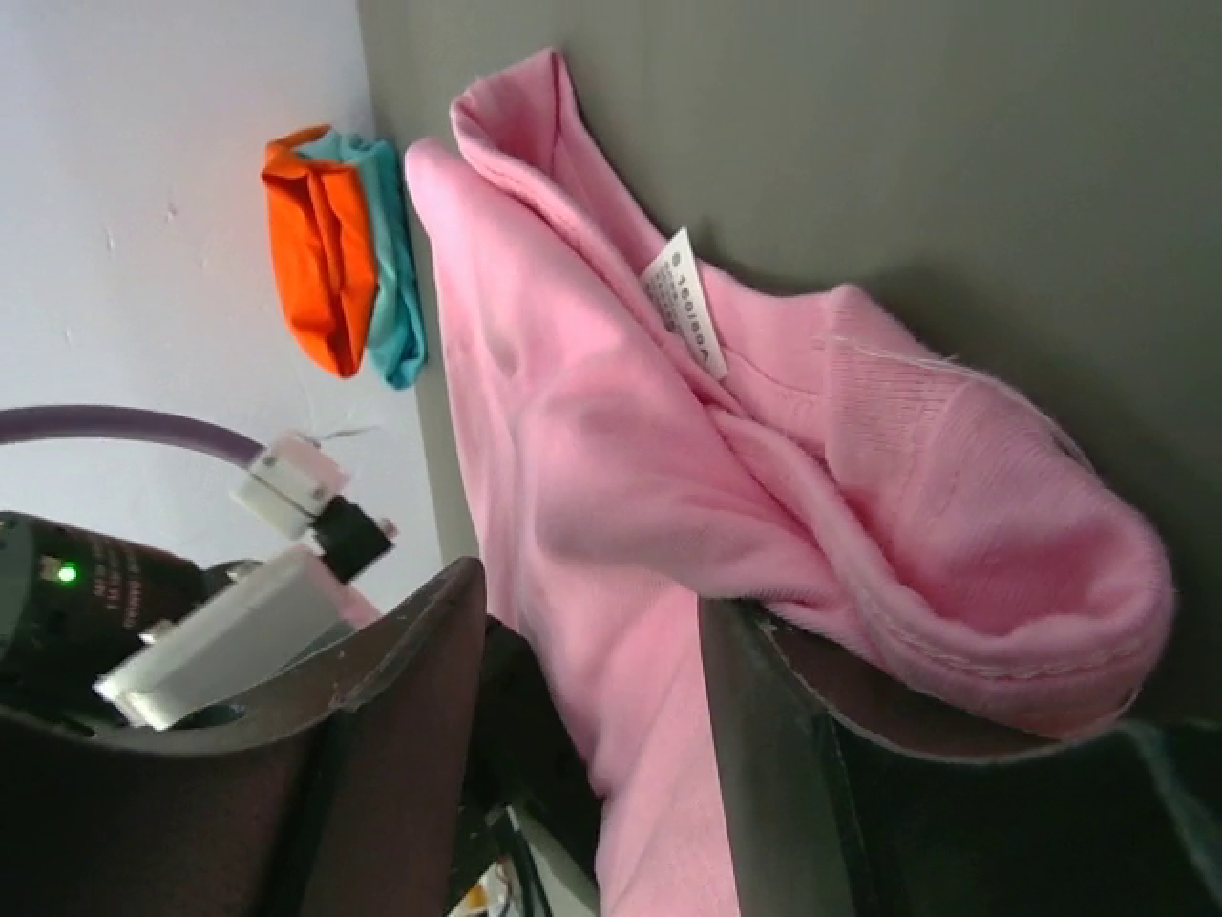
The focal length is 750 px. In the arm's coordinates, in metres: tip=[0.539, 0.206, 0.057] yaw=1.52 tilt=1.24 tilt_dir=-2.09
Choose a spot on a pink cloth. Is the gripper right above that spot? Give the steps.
Pink cloth: at (860, 486)
Spot straight below the gripper: (604, 564)
Error right in the image ≈ 0.043 m
Error up in the image ≈ 0.033 m
Image right, in the arm's axes = (cos(yaw), sin(yaw)) = (cos(1.52), sin(1.52)) = (0.051, 0.999)
Image up, in the arm's axes = (-sin(yaw), cos(yaw)) = (-0.999, 0.051)
Move = error right × image right + error up × image up = 0.043 × (0.051, 0.999) + 0.033 × (-0.999, 0.051) = (-0.031, 0.045) m
Target = tip + move = (0.539, 0.206) + (-0.031, 0.045) = (0.508, 0.251) m
Distance to move = √((-0.031)² + 0.045²) = 0.055 m
Lined up (within 0.02 m)? 0.055 ≥ 0.02, so no
